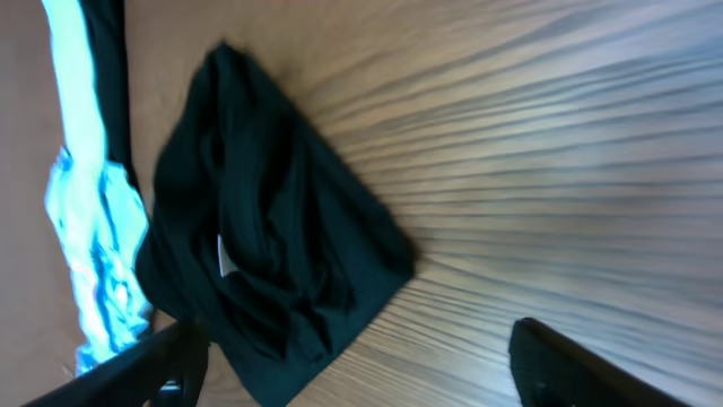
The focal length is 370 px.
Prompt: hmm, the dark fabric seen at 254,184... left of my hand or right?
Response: left

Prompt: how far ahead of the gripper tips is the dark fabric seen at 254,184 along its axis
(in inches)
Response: 5

